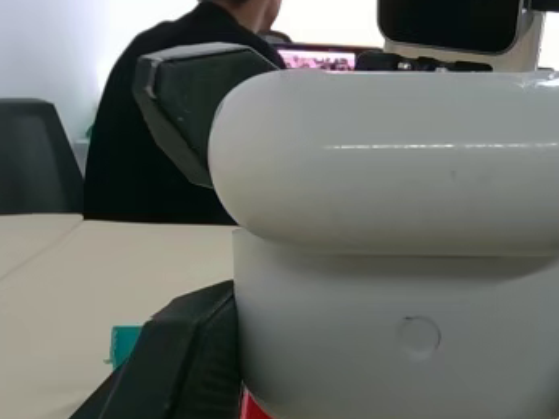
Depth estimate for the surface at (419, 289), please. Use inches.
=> ~3.2 in.
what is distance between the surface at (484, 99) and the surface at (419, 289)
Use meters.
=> ~0.025 m.
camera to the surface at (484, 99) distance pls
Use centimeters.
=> ~7.5 cm.
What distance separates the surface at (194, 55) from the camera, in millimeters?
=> ~137 mm.
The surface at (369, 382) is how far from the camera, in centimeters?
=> ~8.5 cm.
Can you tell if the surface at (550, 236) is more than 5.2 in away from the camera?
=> No.
